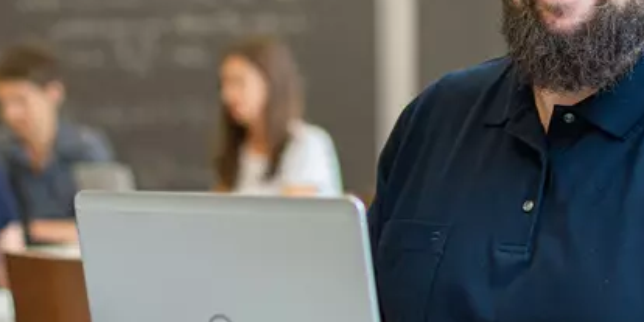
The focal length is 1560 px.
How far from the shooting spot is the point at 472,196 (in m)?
1.82

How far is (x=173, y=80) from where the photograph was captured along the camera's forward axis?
22.7 feet

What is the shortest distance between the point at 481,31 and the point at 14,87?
7.15 feet

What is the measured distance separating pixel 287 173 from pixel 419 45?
2.02m

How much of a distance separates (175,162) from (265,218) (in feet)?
18.8

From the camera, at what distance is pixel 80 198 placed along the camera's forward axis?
136cm

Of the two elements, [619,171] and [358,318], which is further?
[619,171]

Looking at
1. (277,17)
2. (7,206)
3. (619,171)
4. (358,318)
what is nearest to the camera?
(358,318)

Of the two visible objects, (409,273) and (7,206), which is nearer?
(409,273)

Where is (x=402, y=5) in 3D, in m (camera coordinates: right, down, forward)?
(0.34, -0.66, 6.68)

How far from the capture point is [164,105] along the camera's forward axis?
693 cm

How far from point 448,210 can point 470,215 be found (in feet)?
0.13

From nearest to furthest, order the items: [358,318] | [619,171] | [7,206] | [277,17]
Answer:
[358,318]
[619,171]
[7,206]
[277,17]

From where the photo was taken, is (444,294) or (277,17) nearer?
(444,294)

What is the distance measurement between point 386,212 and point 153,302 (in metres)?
0.69

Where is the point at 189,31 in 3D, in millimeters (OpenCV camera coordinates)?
(-587, -570, 6883)

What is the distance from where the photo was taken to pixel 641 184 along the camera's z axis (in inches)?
66.9

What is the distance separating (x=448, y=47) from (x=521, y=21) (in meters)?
4.81

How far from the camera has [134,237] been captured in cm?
132

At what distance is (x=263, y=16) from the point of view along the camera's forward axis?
680 cm

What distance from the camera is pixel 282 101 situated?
478 cm

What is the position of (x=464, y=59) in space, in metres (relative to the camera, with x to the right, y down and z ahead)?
(0.59, -0.42, 6.60)

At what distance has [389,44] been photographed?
6.69 m
